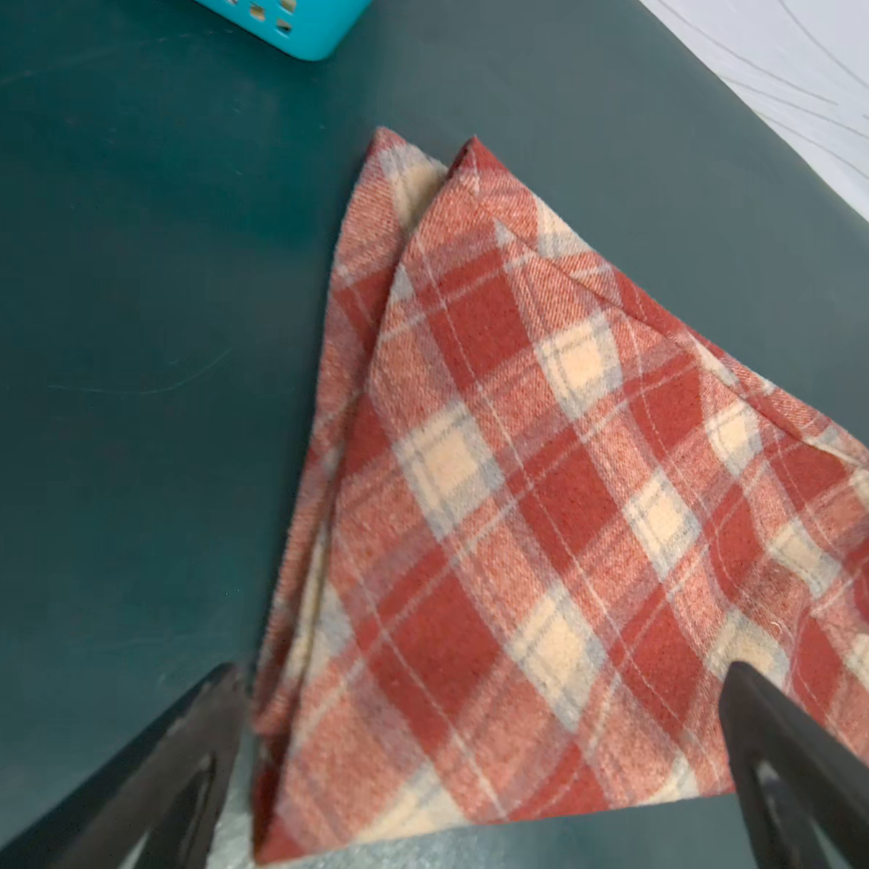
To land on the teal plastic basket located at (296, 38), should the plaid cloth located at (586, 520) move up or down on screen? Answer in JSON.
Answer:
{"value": "up"}
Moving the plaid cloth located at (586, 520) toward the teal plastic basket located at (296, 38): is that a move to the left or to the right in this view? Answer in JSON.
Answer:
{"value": "left"}
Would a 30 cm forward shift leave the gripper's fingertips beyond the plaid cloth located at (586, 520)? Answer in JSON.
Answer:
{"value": true}
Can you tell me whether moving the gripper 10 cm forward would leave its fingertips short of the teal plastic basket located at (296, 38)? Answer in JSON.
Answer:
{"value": true}
